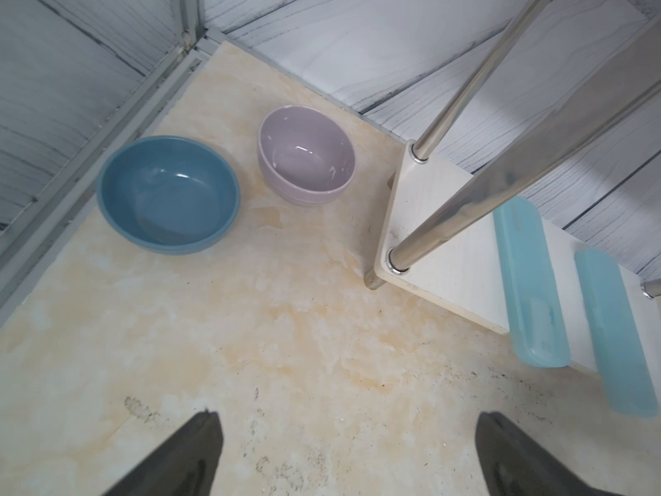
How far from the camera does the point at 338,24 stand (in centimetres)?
39.2

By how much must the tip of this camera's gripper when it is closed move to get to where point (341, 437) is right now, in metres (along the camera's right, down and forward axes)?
(0.008, 0.123, 0.176)

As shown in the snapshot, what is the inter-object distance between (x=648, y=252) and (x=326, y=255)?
68.3 centimetres

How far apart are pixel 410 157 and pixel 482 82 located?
10.5 cm

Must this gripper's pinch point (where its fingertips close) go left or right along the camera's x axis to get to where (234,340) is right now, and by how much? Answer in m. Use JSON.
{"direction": "left", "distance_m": 0.097}

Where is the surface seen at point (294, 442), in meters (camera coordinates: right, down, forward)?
(-0.034, 0.173, 0.255)

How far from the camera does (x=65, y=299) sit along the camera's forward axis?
0.245m

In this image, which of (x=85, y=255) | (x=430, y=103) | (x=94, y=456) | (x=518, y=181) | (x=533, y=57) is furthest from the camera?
(x=430, y=103)

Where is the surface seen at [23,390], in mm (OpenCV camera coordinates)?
(-234, 102, 214)

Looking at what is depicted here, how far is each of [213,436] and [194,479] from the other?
12 mm

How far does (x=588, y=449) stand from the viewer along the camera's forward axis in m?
0.362

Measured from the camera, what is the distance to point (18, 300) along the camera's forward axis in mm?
239

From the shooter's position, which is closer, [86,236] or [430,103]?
[86,236]

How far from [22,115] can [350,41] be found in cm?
37.1

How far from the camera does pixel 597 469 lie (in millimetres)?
354

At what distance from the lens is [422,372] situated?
325mm

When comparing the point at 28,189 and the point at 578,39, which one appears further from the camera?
the point at 578,39

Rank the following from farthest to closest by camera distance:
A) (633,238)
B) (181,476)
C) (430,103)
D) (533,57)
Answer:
(633,238)
(430,103)
(533,57)
(181,476)

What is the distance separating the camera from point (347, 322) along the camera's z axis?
1.042ft

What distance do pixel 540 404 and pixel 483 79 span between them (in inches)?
15.54

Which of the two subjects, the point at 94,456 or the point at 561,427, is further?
the point at 561,427

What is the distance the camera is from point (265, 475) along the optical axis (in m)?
0.238

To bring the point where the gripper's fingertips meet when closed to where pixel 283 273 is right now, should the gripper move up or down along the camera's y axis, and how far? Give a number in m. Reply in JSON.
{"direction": "up", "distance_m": 0.027}

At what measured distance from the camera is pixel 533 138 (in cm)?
15.7

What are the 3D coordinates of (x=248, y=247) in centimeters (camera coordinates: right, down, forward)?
(-9.1, 0.1, 31.3)

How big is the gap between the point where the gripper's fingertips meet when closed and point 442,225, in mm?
172

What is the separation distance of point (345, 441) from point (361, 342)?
0.093 metres
